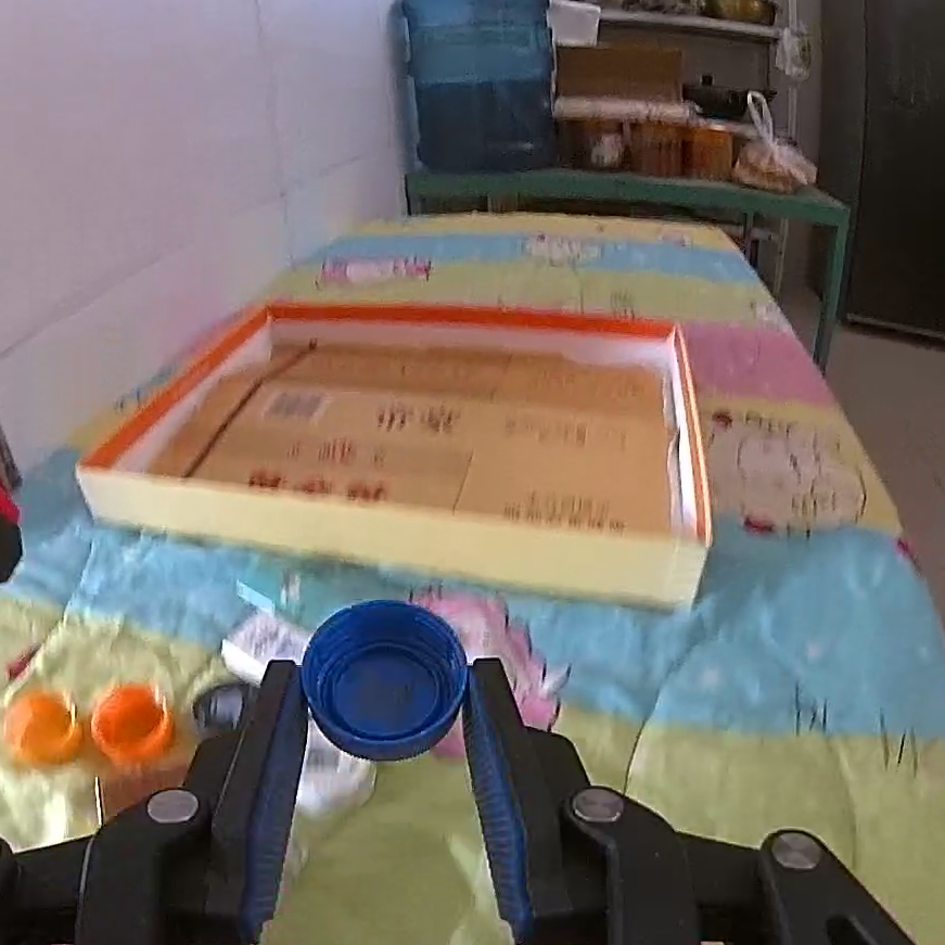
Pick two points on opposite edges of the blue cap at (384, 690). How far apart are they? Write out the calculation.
Physical size ≈ 3.1 cm
Opposite edges: (384, 600), (384, 760)
Size in the image = 760 - 600 = 160 px
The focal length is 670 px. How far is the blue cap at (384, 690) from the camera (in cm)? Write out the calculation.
Distance from the camera = focal length × physical size / size in the image = 670 × 3.1 / 160 = 13.0 cm
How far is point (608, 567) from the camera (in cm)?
24.9
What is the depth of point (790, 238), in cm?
195.7
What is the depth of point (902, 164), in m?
1.358
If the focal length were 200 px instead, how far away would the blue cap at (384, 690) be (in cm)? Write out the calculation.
Distance from the camera = focal length × physical size / size in the image = 200 × 3.1 / 160 = 3.9 cm
